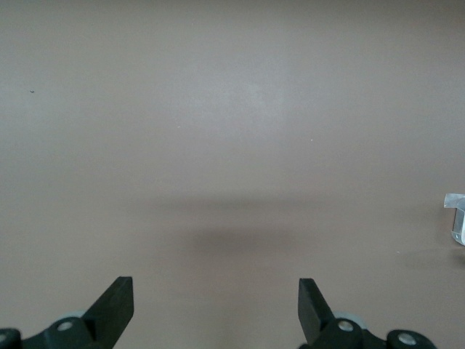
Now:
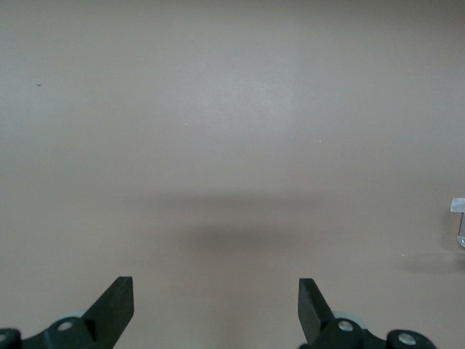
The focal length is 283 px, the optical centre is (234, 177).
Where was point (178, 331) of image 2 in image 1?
[176, 333]
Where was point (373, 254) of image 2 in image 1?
[368, 252]
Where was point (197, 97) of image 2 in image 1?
[189, 99]
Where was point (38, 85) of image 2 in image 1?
[32, 92]
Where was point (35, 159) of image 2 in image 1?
[30, 165]
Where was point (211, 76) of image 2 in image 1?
[202, 79]
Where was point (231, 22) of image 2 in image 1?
[220, 25]
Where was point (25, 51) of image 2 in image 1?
[18, 59]
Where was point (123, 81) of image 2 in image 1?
[116, 86]
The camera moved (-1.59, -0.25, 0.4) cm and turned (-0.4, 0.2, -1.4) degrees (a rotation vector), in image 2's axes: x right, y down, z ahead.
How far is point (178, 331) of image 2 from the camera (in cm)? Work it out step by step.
Same point in image 1: (176, 333)
Lens distortion: small
Corrected for the turn = (176, 333) rotated by (0.4, -0.2, 1.4) degrees = (171, 329)
Parallax in x = 171 - 178 = -7 px, too small to triangulate
Estimated depth ≈ 64.8 cm
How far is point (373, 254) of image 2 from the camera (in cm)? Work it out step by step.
Same point in image 1: (368, 252)
Lens distortion: small
Corrected for the turn = (368, 252) rotated by (0.4, -0.2, 1.4) degrees = (365, 253)
Parallax in x = 365 - 373 = -8 px, too small to triangulate
Estimated depth ≈ 60.8 cm
